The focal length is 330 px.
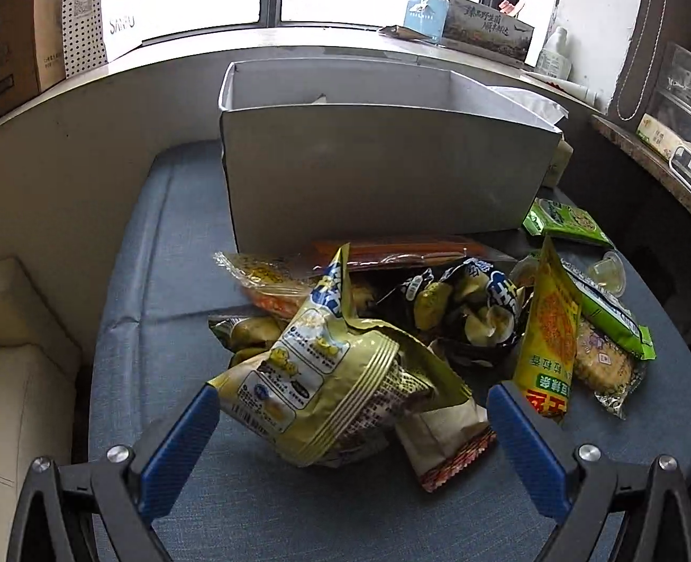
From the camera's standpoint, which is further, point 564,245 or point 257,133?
point 564,245

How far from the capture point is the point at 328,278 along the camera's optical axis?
5.57 inches

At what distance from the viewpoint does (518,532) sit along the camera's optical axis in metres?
0.123

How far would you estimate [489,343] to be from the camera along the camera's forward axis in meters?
0.176

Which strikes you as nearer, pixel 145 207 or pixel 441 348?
pixel 441 348

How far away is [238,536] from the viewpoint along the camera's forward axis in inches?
4.66

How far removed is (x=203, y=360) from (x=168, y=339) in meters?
0.032

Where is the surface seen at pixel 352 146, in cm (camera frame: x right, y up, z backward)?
(0.4, 8.7, -19.9)

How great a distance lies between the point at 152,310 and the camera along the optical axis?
0.670 ft

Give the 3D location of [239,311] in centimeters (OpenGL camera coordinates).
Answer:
(-7.2, -2.0, -21.3)

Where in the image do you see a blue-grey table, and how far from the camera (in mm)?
(308,531), 125 mm

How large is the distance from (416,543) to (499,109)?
398 millimetres

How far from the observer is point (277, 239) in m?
0.238

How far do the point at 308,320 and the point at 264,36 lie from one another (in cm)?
58.2

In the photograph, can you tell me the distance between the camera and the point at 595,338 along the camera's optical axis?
19.7 cm

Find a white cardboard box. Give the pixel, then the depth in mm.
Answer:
[388,177], 225 mm

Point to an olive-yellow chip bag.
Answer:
[329,389]

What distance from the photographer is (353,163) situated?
0.209 meters

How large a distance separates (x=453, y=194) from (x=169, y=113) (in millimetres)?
382
